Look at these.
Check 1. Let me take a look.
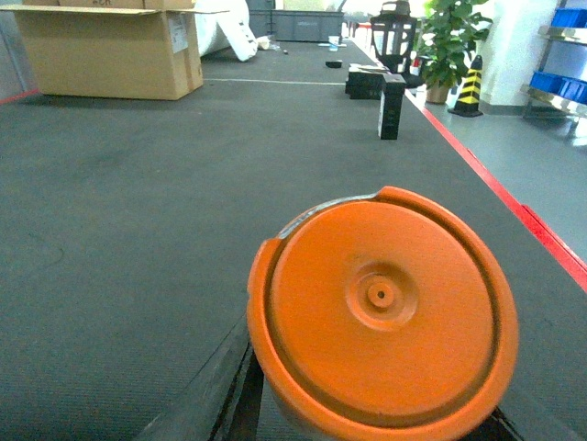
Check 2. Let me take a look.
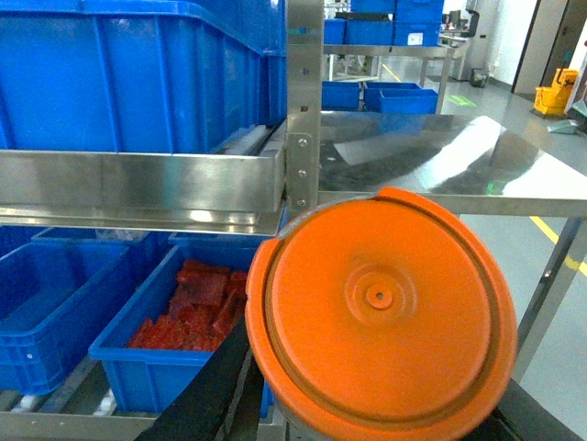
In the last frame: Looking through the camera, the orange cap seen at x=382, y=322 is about 65mm away.
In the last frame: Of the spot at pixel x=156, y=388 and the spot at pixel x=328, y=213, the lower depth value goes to the spot at pixel x=328, y=213.
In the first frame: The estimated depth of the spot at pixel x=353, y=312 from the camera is 67mm.
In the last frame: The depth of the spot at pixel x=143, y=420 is 715mm.
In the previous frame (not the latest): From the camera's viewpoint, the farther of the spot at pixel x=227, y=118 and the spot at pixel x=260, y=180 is the spot at pixel x=227, y=118.
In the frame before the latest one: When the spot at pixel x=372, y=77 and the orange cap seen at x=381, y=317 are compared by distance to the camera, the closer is the orange cap seen at x=381, y=317.
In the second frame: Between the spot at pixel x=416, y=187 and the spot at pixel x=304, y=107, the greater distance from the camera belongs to the spot at pixel x=416, y=187.
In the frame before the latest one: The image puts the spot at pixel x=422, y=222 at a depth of 70mm.
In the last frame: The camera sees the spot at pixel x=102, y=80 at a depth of 402mm.
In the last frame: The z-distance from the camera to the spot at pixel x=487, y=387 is 61mm.
